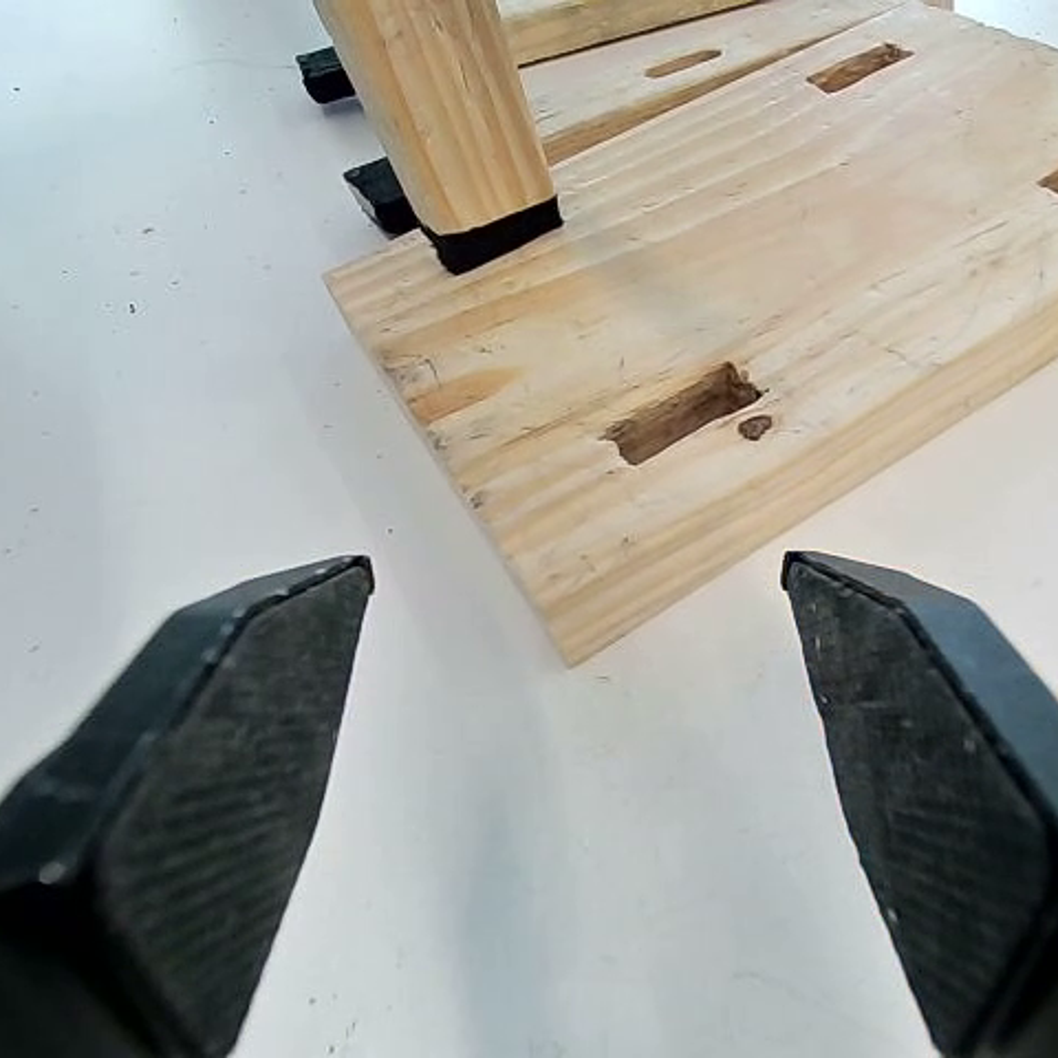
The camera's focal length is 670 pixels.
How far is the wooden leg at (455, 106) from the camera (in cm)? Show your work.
Actual size ≈ 3.7 cm
Opposite edges: (382, 140), (519, 78)
Size in pixels = √((519 - 382)² + (140 - 78)²) = 150 px
Distance from the camera = focal length × actual size / size in pixels = 670 × 3.7 / 150 = 16.5 cm
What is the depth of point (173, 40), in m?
0.391
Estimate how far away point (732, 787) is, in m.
0.127
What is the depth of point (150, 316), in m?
0.242
